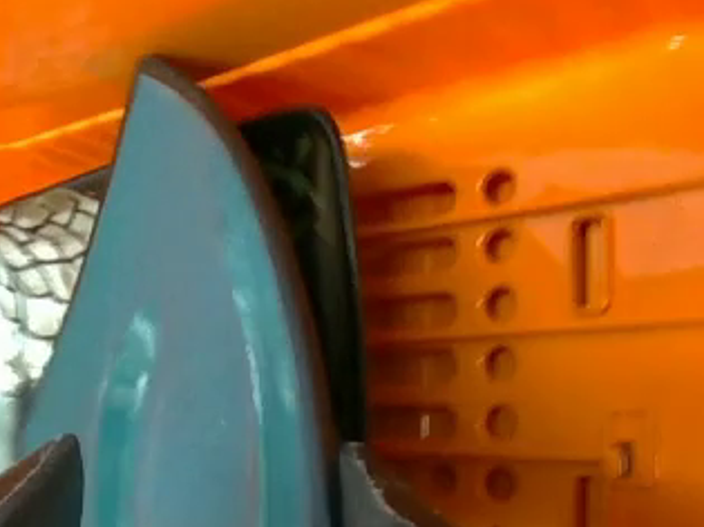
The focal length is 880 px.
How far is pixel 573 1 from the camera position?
21.1cm

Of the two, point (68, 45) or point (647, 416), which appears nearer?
point (647, 416)

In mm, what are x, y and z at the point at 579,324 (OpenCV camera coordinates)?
(55, 16, 223)

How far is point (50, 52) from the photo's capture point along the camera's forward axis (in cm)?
24.5

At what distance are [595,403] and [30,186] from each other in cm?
22.8

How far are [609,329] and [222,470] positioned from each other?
0.104m

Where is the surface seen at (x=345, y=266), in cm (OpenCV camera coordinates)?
(-0.2, 0.1, 20.3)

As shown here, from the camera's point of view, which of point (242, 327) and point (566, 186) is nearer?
point (242, 327)

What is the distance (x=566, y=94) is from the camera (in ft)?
0.773

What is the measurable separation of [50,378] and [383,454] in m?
0.107

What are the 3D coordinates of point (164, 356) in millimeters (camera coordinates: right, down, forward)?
(-43, 21, 197)

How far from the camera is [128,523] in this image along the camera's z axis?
19.7 cm

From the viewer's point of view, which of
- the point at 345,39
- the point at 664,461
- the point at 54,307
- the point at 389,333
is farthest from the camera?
the point at 54,307

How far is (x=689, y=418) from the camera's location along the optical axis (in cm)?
20.5

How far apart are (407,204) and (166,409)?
102 mm

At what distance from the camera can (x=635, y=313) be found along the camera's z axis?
217 millimetres

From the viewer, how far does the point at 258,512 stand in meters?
0.152

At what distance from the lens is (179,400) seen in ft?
0.614

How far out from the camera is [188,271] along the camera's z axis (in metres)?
0.192

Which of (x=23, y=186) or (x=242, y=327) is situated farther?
(x=23, y=186)

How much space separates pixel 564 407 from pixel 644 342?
25 millimetres

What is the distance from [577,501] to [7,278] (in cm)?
21.2

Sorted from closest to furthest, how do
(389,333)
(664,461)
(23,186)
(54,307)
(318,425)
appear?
1. (318,425)
2. (664,461)
3. (389,333)
4. (54,307)
5. (23,186)
